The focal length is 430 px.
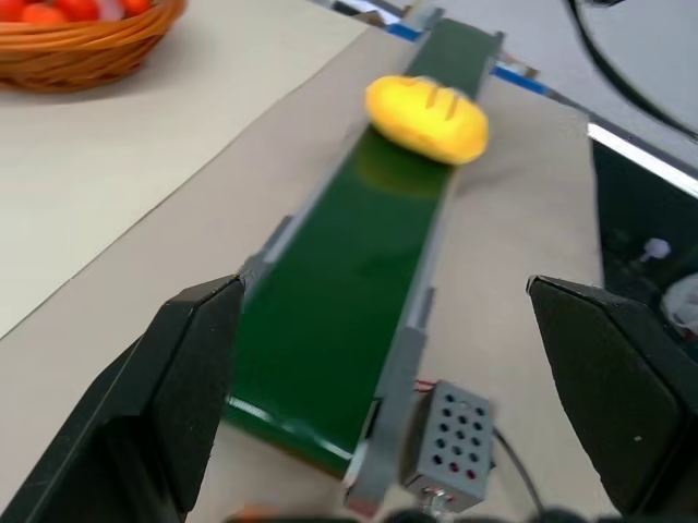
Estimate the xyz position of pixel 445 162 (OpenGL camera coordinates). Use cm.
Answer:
(7.8, 8.2, -34.4)

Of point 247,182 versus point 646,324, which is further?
point 247,182

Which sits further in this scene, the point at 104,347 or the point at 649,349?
the point at 104,347

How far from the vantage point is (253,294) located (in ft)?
0.725

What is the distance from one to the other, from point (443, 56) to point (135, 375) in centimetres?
53.6

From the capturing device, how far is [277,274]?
23.5 centimetres

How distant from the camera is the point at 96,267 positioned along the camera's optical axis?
28.8cm

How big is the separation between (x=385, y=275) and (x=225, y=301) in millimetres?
170

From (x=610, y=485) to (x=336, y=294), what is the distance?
0.171 m

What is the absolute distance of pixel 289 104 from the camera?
0.473 m

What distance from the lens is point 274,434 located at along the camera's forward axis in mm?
183

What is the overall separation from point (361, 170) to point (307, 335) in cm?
14.8

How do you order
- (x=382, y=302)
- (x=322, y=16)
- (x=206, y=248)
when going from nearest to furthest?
(x=382, y=302)
(x=206, y=248)
(x=322, y=16)

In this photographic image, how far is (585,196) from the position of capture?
499 millimetres

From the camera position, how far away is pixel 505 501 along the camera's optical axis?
25.7cm

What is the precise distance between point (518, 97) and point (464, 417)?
56.2 centimetres

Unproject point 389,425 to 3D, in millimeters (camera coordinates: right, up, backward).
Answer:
(18, -70, -188)

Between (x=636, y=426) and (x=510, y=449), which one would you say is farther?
(x=510, y=449)

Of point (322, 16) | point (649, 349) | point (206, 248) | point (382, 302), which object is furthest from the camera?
point (322, 16)

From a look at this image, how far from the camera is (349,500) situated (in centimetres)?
18.1

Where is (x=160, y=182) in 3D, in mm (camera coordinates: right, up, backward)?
(-154, 68, -352)

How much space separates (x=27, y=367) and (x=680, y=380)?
0.944 ft

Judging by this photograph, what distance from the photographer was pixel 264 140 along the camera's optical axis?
42.0 centimetres
